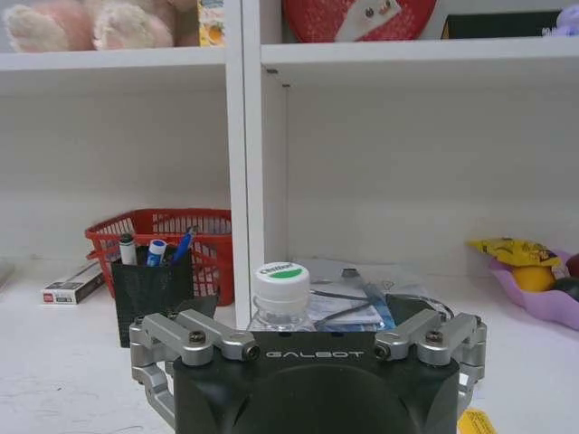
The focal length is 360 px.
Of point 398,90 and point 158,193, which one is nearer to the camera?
point 398,90

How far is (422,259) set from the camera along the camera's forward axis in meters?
0.645

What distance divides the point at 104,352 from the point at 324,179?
42.6 centimetres

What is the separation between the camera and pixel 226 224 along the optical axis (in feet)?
2.167

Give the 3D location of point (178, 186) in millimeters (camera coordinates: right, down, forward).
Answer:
(-201, -61, 666)

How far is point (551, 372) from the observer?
1.256 ft

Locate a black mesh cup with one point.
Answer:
[149, 289]

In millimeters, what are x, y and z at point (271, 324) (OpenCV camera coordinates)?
(-7, 58, 193)

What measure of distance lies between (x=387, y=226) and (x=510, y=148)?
238 mm

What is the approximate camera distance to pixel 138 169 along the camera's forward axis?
0.667 metres

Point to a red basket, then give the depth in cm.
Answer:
[173, 237], 48.7 cm

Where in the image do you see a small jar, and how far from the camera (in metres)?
(279,293), 0.192 metres

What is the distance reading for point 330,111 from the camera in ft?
1.983

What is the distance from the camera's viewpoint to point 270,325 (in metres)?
0.192

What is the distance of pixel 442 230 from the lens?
2.063 feet

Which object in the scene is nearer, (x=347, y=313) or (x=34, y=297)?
(x=347, y=313)

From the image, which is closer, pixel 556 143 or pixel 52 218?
pixel 556 143

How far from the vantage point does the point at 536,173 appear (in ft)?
1.931

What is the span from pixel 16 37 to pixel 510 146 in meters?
0.723
